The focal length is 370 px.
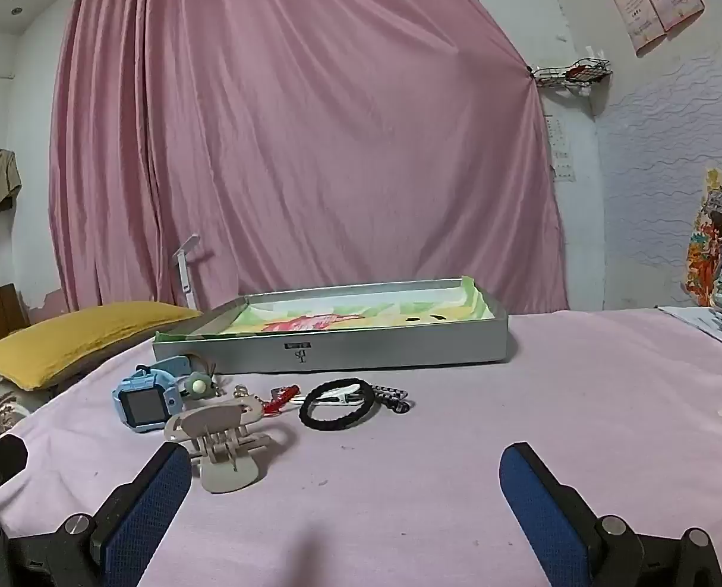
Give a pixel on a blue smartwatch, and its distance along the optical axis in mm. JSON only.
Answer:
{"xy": [144, 402], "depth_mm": 229}

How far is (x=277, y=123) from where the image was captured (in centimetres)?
132.6

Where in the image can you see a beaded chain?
(393, 396)

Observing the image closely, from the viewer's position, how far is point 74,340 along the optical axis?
58.5 centimetres

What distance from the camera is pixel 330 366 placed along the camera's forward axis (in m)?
0.311

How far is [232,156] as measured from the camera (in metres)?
1.386

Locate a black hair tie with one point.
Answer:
(340, 405)

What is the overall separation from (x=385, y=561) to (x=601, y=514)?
4.03 inches

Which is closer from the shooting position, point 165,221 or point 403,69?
point 403,69

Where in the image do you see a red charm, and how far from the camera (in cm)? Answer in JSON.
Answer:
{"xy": [280, 399], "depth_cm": 26.3}

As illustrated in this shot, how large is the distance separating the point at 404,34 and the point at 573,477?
148.9 cm

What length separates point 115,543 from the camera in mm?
51

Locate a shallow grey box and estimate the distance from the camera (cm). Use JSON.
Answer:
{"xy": [340, 346], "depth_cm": 30.3}

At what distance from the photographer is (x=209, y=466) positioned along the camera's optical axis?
0.562 feet

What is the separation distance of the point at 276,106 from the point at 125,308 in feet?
3.167

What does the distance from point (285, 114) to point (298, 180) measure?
0.924ft

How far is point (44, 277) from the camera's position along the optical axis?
5.762 feet

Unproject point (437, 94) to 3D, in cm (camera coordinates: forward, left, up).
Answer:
(119.4, -28.7, 74.7)

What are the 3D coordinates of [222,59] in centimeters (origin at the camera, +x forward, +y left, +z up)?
(129.5, 58.1, 106.2)

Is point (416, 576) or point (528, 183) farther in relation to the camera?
point (528, 183)

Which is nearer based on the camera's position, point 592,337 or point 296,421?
point 296,421

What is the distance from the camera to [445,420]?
22.2cm
